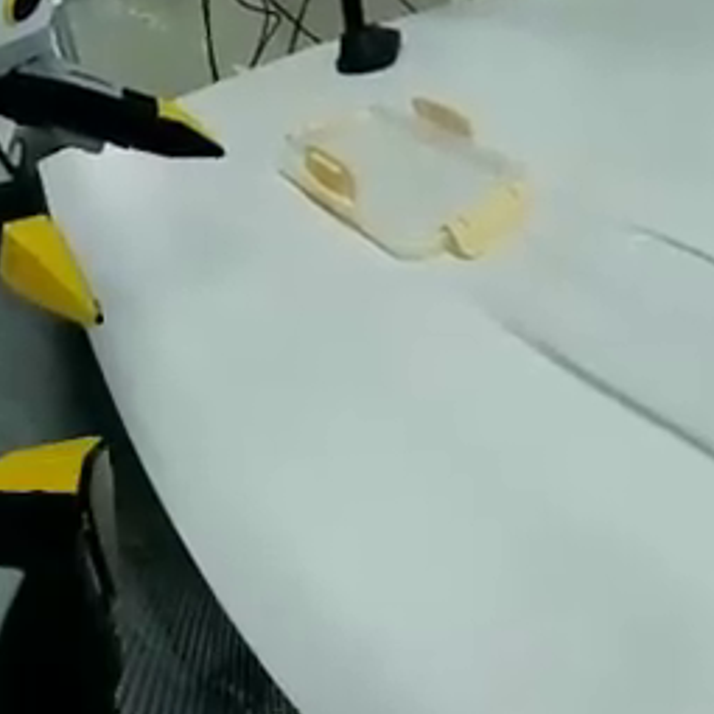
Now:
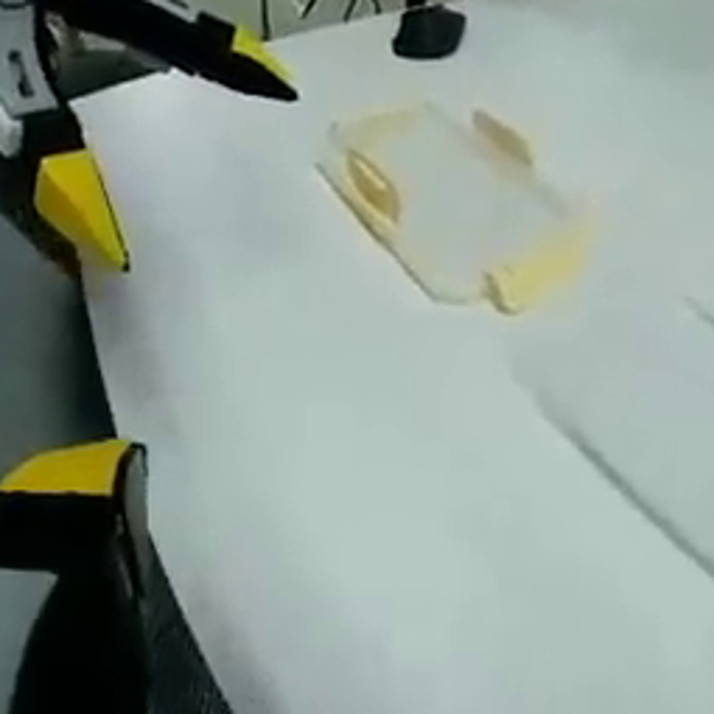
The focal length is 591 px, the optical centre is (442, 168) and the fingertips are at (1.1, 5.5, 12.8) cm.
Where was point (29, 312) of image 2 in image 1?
[22, 337]
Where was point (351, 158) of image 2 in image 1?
[308, 154]
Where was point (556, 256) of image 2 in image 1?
[508, 208]
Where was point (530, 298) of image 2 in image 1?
[487, 243]
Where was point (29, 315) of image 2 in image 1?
[22, 339]
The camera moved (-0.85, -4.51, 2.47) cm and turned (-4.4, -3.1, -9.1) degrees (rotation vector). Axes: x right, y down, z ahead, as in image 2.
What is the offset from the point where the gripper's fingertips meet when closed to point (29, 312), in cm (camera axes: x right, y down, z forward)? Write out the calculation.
Same point in image 1: (22, 337)
Lens distortion: too large to triangulate
Estimated depth ≈ 24.2 cm
Right of the camera ≈ -21.1 cm
Down from the camera ≈ 7.3 cm
Offset = (right, down, depth) - fingertips = (-21.1, 7.3, 24.2) - (1.1, 5.5, 12.8) = (-22.2, 1.8, 11.4) cm
Between the fingers? no
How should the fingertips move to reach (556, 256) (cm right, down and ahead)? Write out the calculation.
Same point in image 1: (508, 208)
Lens distortion: small
Without the rotation = (508, 208) rotated by (4.4, 3.1, 9.1) degrees = (537, 175)
Parallax in y = 175 - 256 = -81 px
Pixels from centre = 175 - 168 = 7 px
Depth = (focal length × move down - pixels from centre × move ahead) / parallax = (591 × (-4.51) - 7 × 2.47) / (-81) = (-2665.41 - 17.29) / (-81) = -2682.7 / (-81) = 33.1 cm
Right of the camera ≈ 6.5 cm
Down from the camera ≈ 5.1 cm
Offset = (right, down, depth) - fingertips = (6.5, 5.1, 33.1) - (1.1, 5.5, 12.8) = (5.4, -0.4, 20.3) cm
Between the fingers? no
